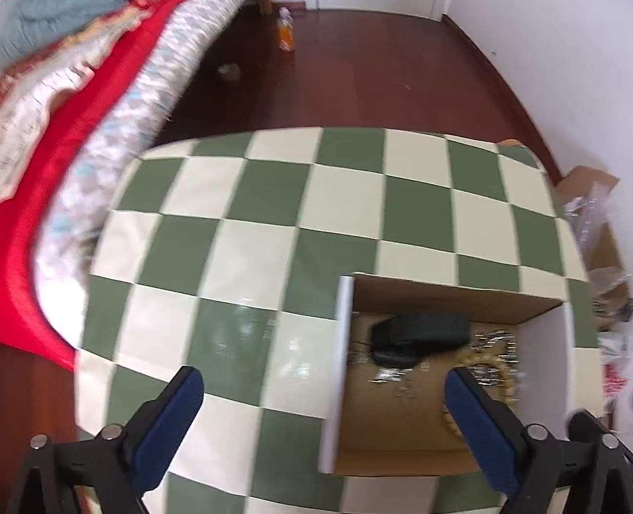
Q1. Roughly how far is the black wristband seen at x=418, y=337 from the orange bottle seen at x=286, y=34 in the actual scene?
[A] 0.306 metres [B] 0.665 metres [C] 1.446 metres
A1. [C]

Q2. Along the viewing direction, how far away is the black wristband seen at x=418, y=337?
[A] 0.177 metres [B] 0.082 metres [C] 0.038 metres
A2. [A]

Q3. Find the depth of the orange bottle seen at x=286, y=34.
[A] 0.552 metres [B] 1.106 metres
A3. [B]

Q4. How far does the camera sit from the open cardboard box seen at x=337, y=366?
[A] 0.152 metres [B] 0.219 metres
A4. [A]

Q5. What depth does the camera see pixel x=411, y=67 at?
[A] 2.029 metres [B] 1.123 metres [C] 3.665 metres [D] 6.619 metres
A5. [B]

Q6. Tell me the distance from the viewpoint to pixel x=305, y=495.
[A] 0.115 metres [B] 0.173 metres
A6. [B]

